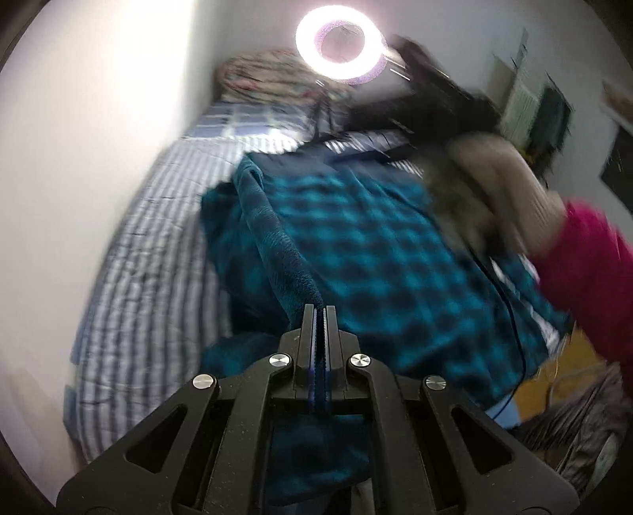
Estimate the camera's range to the shirt at (376, 254).
(A) 38.8 centimetres
(B) 21.2 centimetres
A
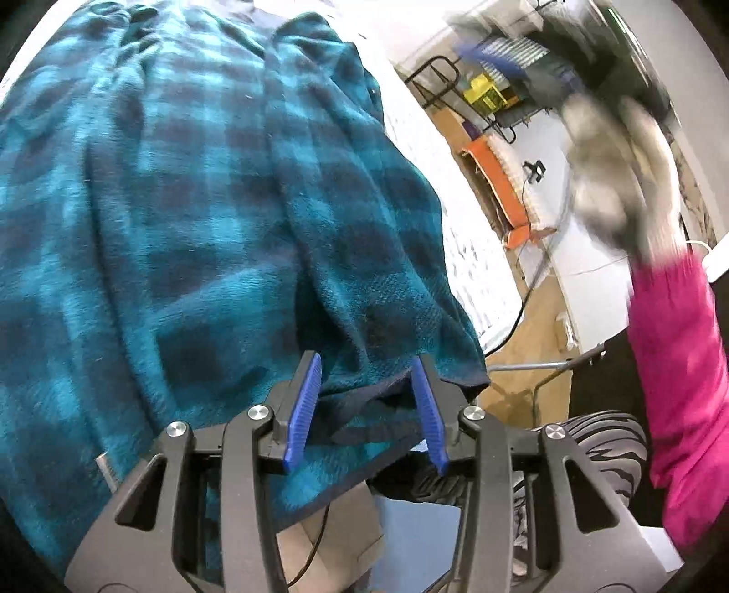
Estimate the camera's range to the large teal-and-navy plaid fleece garment at (182, 205).
(A) 11.7 centimetres
(B) 6.6 centimetres
A
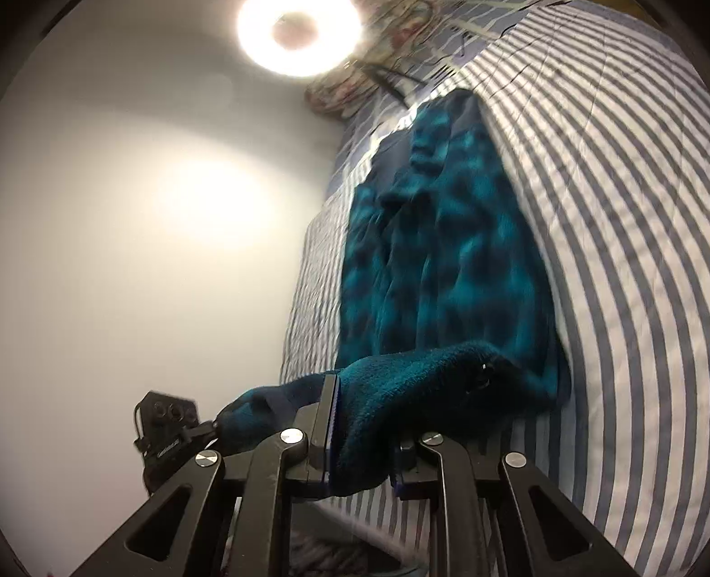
Estimate the camera's range to point (474, 236).
(A) 23.9 centimetres
(B) 13.1 centimetres
A
